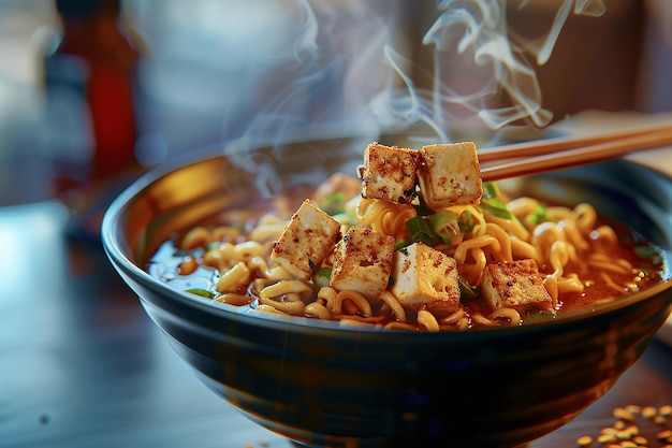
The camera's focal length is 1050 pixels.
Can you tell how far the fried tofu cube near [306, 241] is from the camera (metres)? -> 0.350 metres.
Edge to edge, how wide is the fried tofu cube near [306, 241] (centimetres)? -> 2.3 centimetres.
